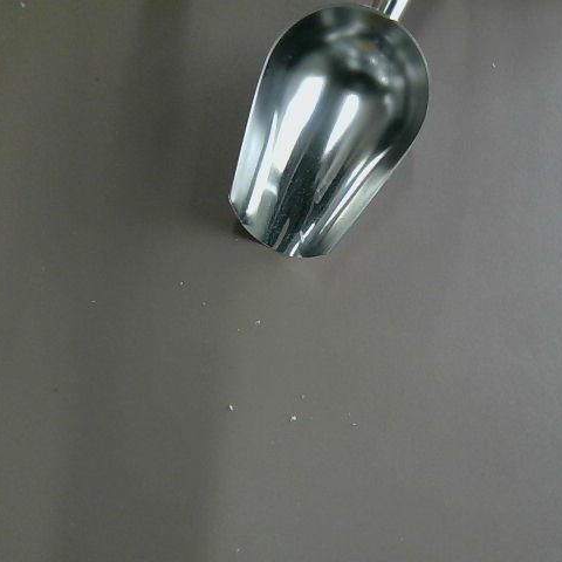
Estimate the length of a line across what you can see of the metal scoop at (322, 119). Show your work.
True size ≈ 9.8 cm
Endpoints: (253, 96), (409, 148)
Size in the image = √((409 − 253)² + (148 − 96)²) = 164 px
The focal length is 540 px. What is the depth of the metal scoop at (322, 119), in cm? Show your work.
Distance = focal length × true size ÷ size in the image = 540 × 9.8 ÷ 164 = 32.3 cm
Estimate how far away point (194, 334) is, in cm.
34.0
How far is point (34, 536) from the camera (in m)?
0.327
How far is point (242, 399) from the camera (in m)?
0.341
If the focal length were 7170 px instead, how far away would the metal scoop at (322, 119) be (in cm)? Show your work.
Distance = focal length × true size ÷ size in the image = 7170 × 9.8 ÷ 164 = 428.5 cm
